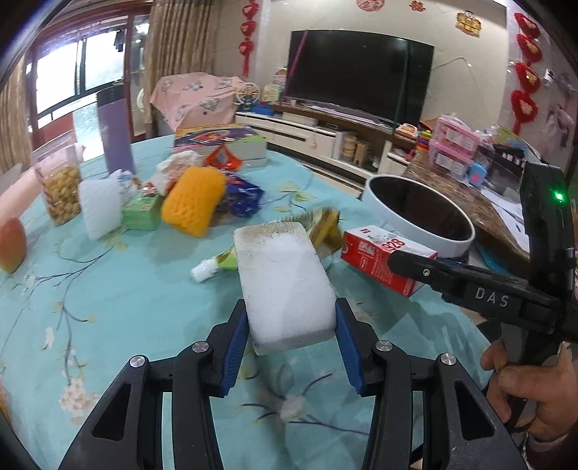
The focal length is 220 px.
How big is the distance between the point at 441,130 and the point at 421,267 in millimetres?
818

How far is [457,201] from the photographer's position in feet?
1.82

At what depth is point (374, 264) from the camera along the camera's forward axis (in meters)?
0.18

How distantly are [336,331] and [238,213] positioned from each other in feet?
0.67

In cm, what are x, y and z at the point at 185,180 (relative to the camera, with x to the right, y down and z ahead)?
(-11.1, -7.3, 21.8)

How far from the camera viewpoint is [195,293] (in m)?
0.19

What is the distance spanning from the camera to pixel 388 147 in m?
1.26

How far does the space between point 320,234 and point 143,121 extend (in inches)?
108.90

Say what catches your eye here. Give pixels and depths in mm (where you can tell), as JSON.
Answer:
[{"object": "floral-clothed counter", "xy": [126, 307]}, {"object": "grainy white foam block", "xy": [285, 282], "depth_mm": 127}]

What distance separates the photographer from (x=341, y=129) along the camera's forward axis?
57.64 inches

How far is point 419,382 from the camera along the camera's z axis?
2.45 inches

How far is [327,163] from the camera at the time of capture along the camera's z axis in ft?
5.13

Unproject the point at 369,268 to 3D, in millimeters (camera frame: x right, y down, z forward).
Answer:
(68, 16, 184)

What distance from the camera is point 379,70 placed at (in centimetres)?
114.7

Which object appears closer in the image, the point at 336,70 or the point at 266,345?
the point at 266,345

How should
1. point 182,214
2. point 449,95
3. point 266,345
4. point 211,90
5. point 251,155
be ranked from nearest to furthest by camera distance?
point 266,345, point 182,214, point 251,155, point 449,95, point 211,90

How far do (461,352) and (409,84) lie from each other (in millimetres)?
1690

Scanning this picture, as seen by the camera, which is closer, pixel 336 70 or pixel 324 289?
pixel 324 289
